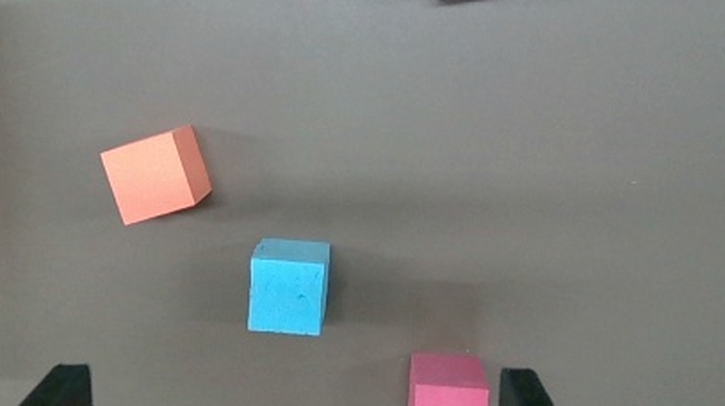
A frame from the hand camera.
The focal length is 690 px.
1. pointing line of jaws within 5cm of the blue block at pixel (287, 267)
no
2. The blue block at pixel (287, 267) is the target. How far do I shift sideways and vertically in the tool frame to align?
3.3cm left / 8.3cm down
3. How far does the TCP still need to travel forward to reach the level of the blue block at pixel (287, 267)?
approx. 36.8cm
